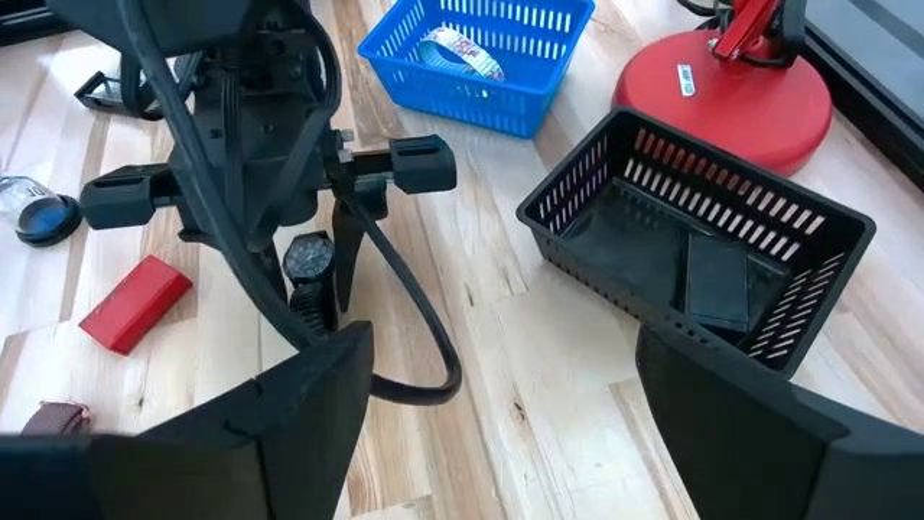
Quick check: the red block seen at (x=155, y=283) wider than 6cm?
No
